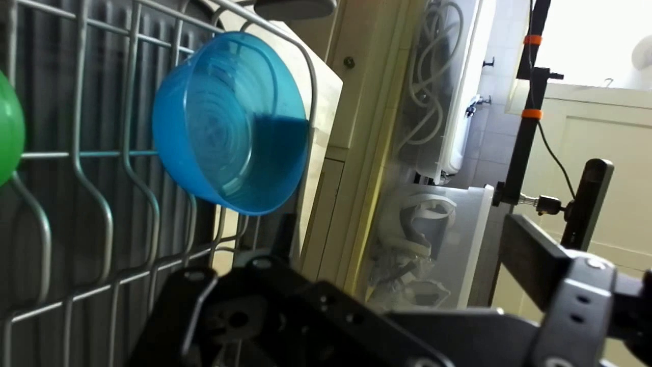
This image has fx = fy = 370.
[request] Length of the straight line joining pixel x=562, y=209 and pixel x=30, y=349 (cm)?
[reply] 67.1
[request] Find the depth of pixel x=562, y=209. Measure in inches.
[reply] 23.7
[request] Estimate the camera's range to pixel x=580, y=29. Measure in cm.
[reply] 104.7
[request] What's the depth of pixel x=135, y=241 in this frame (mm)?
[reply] 268
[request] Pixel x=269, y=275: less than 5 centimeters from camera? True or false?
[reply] False
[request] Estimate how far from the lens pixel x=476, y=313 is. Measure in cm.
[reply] 9.6
